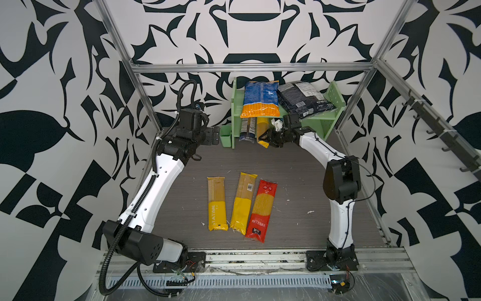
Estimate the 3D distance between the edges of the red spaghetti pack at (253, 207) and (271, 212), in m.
0.09
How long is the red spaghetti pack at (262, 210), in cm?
28.2
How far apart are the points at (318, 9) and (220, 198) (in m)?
0.92
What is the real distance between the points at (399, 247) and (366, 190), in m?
0.28
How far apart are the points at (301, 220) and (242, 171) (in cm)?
36.9
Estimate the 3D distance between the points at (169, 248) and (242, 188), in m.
0.44
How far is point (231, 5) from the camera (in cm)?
76.9
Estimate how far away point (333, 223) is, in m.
0.64
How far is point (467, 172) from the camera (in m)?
0.54
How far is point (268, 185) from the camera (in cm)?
94.4
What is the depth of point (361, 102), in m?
1.06
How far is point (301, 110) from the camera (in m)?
0.85
